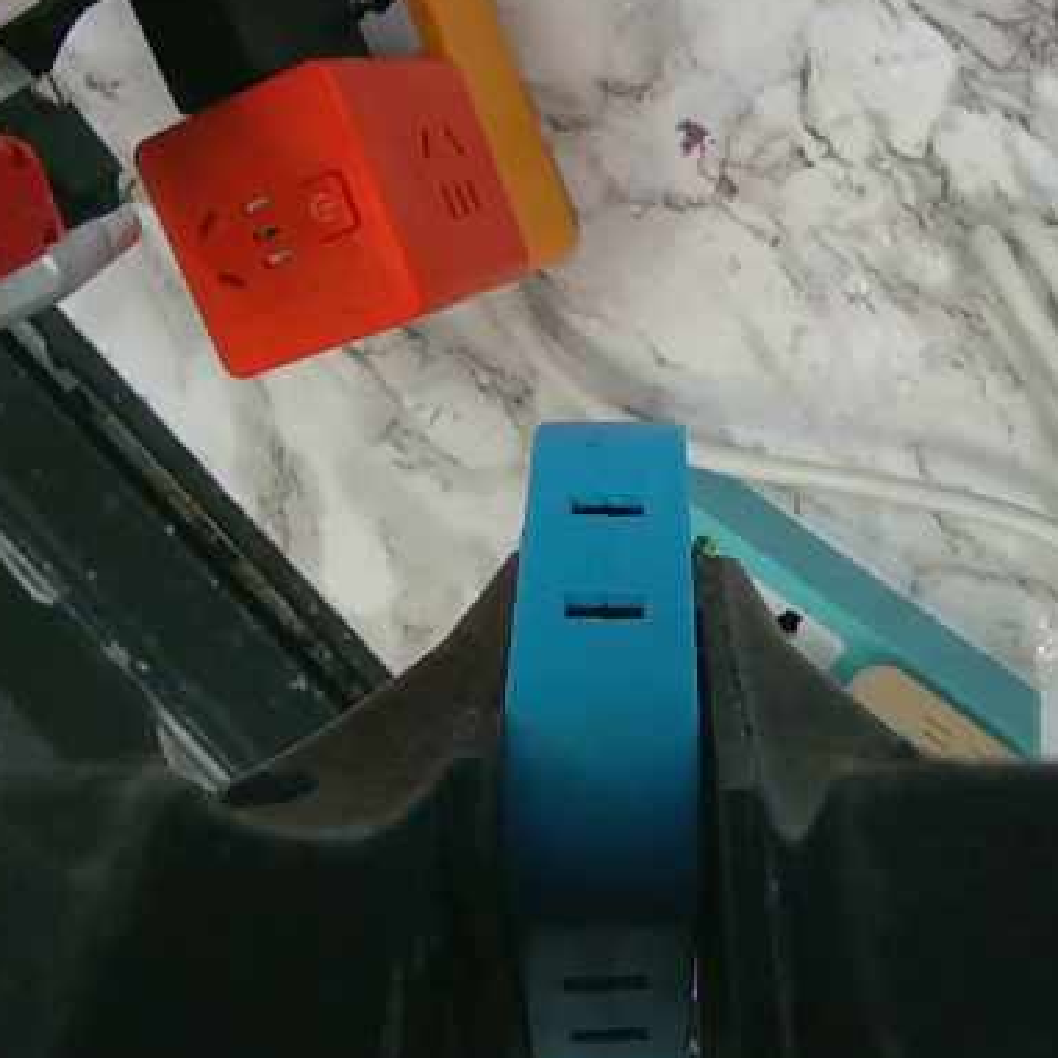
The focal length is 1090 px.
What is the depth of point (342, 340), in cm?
24.5
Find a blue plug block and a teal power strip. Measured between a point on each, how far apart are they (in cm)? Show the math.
Blue plug block: at (603, 648), depth: about 10.0 cm
Teal power strip: at (881, 626), depth: about 30.8 cm
Difference in the image plane: about 7.2 cm
Depth difference = 30.8 - 10.0 = 20.8 cm
Distance = sqrt(difference in the image plane^2 + depth difference^2) = sqrt(7.2^2 + 20.8^2) = 22.0 cm
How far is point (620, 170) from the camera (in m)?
0.313
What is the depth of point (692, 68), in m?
0.299
